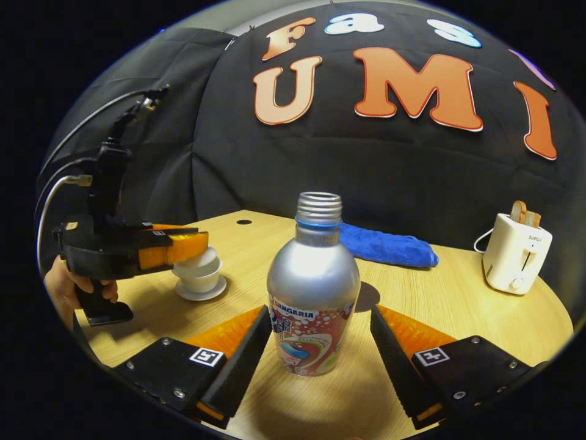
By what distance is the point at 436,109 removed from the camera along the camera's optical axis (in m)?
0.283

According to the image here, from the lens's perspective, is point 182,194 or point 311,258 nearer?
point 311,258

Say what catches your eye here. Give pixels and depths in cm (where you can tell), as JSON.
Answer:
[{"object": "white teacup", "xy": [202, 280], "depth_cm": 23.2}, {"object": "wooden table", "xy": [464, 305], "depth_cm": 20.0}, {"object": "silver water bottle", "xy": [313, 292]}]

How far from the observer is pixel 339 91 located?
1.273 ft

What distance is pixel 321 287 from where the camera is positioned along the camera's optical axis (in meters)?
0.096

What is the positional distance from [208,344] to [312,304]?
0.070 m

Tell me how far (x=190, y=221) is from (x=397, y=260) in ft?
2.581

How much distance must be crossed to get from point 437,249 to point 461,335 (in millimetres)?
299

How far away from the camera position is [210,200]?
0.732 m

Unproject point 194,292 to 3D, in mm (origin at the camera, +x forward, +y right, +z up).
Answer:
(243, -148, -117)

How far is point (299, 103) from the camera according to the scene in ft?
1.489

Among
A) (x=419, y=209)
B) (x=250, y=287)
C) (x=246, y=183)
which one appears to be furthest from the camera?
(x=246, y=183)

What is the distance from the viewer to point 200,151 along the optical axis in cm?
65.0

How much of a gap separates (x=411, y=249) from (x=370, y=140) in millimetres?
299

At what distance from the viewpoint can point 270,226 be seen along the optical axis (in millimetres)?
557

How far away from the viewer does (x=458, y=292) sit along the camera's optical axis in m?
0.237

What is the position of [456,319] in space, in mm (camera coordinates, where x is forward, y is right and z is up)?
(180, 240, -173)

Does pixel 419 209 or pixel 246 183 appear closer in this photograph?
pixel 419 209
